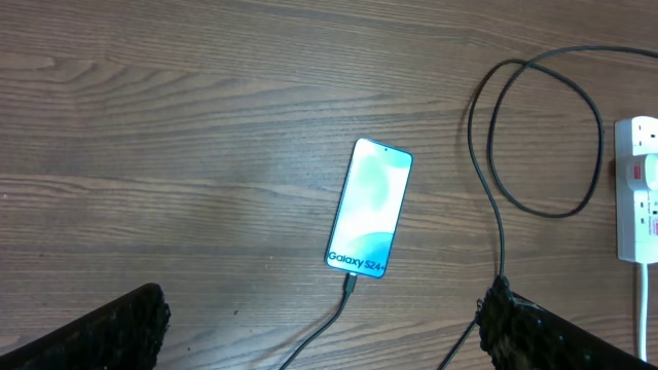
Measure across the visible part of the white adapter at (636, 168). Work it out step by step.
Actual span ≈ 20.3 cm
Opposite edges: (636, 117), (636, 261)
Span in pixels = 261 - 117 = 144 px
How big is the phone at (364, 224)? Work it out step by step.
Actual span ≈ 15.7 cm
Opposite edges: (353, 272), (385, 145)
Span in pixels = sqrt((385 - 353)^2 + (272 - 145)^2) = 131 px
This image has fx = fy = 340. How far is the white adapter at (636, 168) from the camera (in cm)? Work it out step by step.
Depth = focal length * actual span / span in pixels = 340 * 20.3 / 144 = 47.9 cm
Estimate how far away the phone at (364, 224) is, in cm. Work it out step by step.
Depth = focal length * actual span / span in pixels = 340 * 15.7 / 131 = 40.7 cm
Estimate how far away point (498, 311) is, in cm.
9.2
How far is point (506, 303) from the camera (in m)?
0.088
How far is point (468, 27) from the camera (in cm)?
44.5
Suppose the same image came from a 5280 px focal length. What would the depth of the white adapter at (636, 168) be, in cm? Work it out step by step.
Depth = focal length * actual span / span in pixels = 5280 * 20.3 / 144 = 744.3 cm
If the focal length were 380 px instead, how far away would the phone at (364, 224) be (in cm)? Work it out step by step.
Depth = focal length * actual span / span in pixels = 380 * 15.7 / 131 = 45.5 cm
